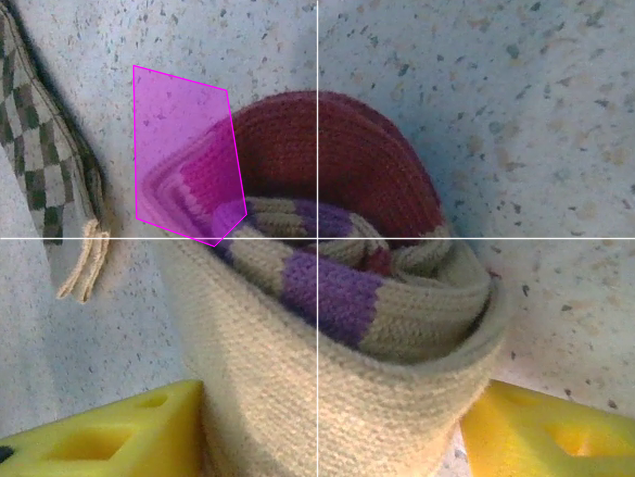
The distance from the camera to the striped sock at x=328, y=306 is 6.5 cm.
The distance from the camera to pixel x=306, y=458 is 6.9 cm.
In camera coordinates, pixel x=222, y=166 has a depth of 8.1 cm.
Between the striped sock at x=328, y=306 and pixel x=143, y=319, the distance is 17.9 cm.
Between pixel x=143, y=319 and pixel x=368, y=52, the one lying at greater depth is pixel x=143, y=319.
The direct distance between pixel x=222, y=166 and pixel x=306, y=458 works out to 5.3 cm.
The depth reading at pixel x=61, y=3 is 21.4 cm.
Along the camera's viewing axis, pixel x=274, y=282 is 6.7 cm out.
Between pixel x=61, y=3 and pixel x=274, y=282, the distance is 22.6 cm.
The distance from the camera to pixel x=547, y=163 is 8.9 cm.
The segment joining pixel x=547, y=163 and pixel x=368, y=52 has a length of 5.3 cm.
